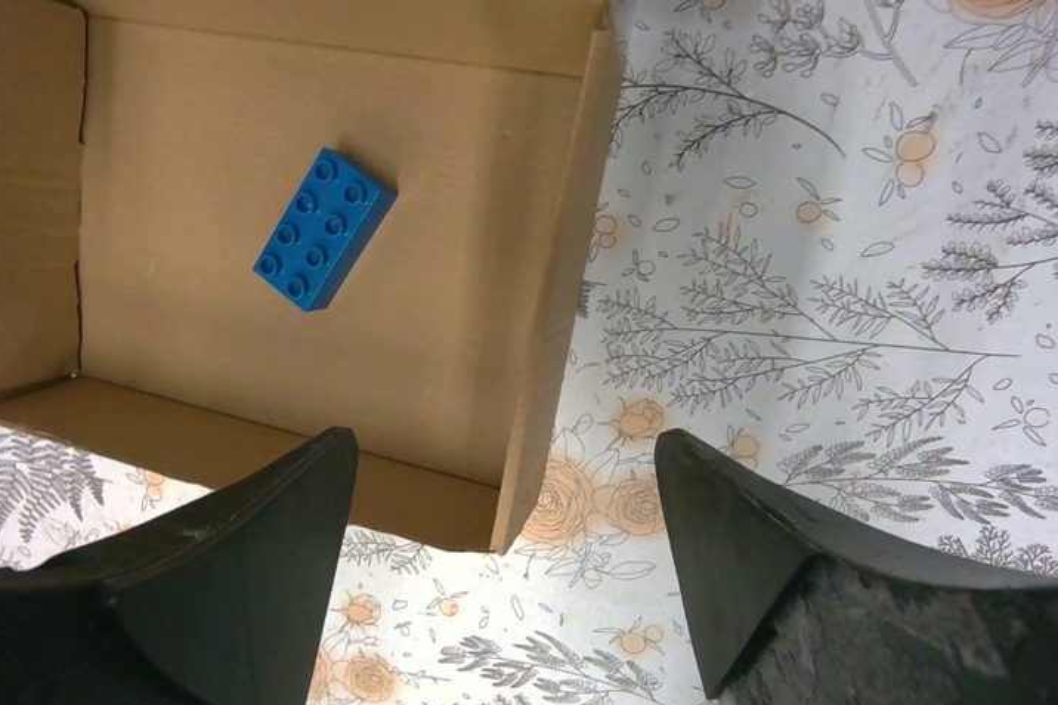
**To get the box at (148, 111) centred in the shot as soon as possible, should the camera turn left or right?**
Left.

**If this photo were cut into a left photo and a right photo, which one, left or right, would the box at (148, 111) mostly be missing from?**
Right.

